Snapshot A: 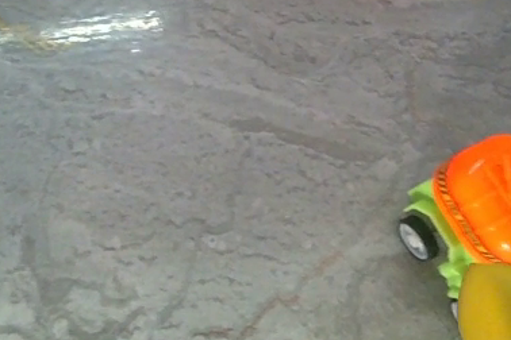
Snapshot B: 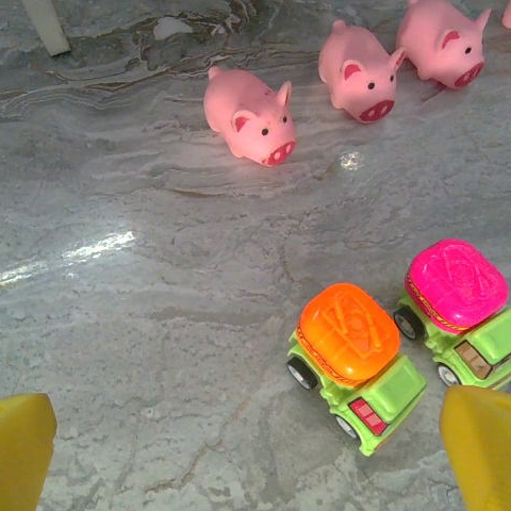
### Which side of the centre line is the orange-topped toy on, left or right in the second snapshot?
Right

